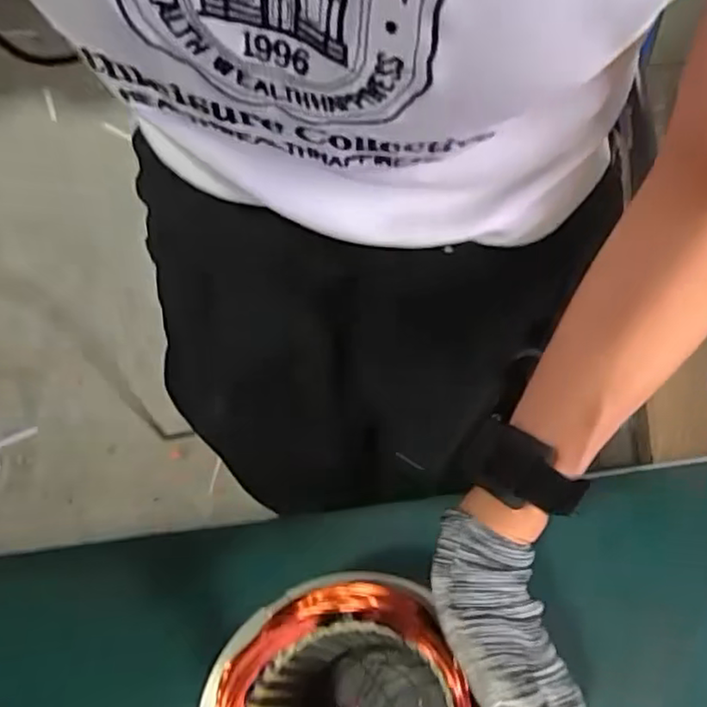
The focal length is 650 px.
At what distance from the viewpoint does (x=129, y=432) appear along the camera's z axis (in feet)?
4.481

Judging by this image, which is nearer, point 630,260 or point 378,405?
point 630,260

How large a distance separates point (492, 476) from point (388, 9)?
0.653ft

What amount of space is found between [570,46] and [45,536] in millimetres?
1263

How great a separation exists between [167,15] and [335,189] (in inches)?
3.90

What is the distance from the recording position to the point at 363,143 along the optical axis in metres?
0.247

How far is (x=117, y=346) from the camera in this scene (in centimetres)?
149.2

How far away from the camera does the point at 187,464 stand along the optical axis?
130.1cm

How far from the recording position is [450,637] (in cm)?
28.6

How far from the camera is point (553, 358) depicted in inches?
12.89

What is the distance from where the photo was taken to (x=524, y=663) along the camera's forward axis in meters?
0.273

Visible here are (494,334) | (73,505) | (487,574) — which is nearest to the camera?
(487,574)

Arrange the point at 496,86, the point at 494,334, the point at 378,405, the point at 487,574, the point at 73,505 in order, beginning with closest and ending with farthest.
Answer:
the point at 496,86
the point at 487,574
the point at 494,334
the point at 378,405
the point at 73,505

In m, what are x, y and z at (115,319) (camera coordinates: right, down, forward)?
(-0.482, -0.046, 1.524)

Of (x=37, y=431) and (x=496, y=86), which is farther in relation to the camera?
(x=37, y=431)

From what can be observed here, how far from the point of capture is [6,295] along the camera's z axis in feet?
4.976

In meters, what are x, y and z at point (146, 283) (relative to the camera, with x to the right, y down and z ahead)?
(-0.440, -0.129, 1.614)

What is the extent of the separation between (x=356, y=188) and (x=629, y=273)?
0.133 m

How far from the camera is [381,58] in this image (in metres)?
0.204

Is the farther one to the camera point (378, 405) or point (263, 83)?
point (378, 405)

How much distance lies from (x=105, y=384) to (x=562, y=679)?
130.4cm

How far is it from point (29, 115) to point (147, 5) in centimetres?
167.7

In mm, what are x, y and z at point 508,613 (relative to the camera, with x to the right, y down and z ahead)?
(75, 126, 286)
